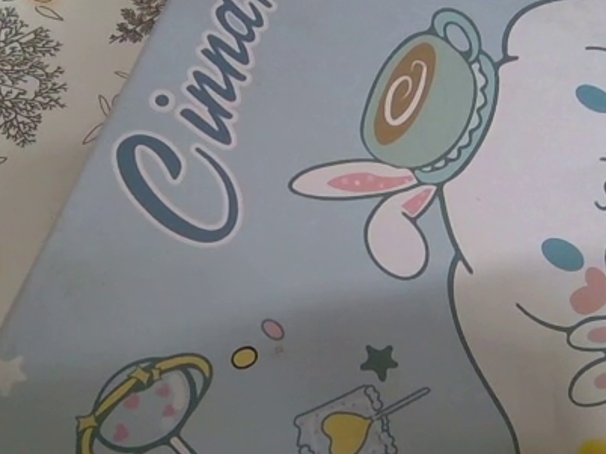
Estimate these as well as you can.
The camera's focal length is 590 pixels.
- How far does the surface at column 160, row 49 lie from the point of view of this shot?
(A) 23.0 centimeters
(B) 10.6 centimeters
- B
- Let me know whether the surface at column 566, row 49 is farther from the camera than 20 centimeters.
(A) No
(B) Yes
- A
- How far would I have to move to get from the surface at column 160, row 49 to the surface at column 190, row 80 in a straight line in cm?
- 0.8 centimeters
